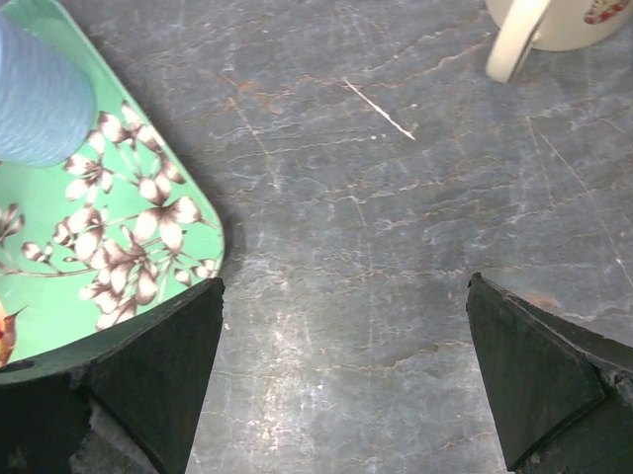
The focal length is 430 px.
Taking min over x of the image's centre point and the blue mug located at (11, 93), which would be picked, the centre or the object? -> the object
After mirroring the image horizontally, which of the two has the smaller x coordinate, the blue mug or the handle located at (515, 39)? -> the handle
